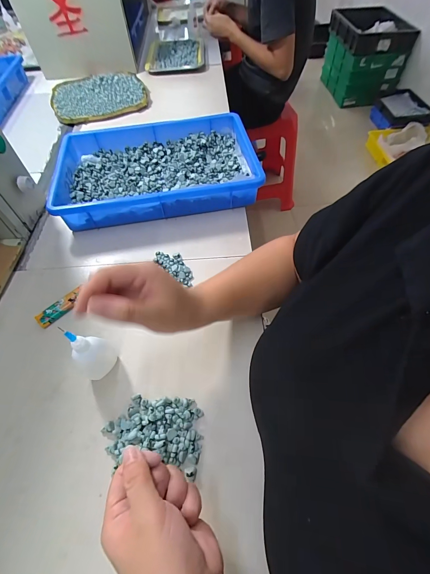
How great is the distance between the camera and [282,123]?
4.315 feet

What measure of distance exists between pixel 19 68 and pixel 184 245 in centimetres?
90.6

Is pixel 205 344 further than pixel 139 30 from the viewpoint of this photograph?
No

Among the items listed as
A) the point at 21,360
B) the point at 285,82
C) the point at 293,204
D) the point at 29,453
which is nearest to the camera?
the point at 29,453

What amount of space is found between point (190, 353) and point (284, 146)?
1421mm

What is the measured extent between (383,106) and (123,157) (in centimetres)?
238.1

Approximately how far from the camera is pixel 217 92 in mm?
960

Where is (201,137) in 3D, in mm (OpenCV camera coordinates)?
(-29, -326, 613)

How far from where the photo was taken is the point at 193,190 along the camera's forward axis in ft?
1.543

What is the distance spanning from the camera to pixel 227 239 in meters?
0.485

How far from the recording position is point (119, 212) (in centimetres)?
48.5

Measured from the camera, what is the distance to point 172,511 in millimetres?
208

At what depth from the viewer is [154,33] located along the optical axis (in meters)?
1.400

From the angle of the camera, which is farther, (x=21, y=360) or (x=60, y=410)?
(x=21, y=360)

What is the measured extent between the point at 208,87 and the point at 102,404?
1017 millimetres

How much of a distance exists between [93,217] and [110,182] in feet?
0.389

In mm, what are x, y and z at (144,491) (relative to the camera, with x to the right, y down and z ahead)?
(-52, 151, 208)

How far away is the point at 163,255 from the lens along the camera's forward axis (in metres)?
0.466

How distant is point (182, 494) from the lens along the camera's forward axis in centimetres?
23.1

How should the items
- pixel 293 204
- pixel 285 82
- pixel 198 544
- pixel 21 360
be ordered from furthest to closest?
pixel 293 204
pixel 285 82
pixel 21 360
pixel 198 544

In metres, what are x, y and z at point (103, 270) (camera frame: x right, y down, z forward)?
(-0.095, -0.014, 0.239)

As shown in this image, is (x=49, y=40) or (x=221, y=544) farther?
(x=49, y=40)

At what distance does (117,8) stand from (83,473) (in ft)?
3.610
